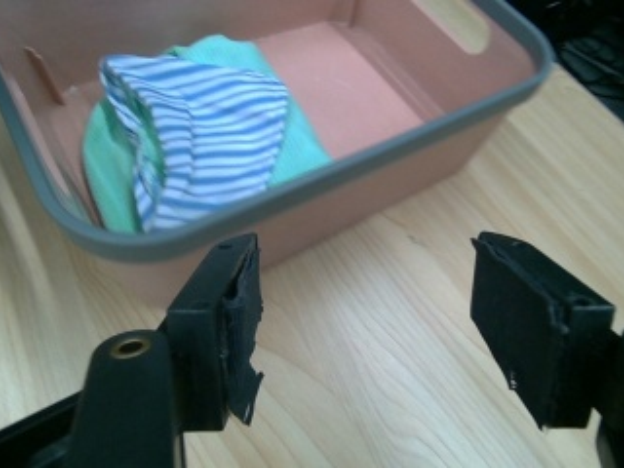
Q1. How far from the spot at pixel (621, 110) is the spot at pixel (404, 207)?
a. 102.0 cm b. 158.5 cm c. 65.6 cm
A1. b.

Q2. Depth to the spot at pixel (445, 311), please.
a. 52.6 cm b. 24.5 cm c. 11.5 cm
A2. b.

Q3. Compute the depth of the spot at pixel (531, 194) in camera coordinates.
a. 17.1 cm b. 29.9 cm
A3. b.

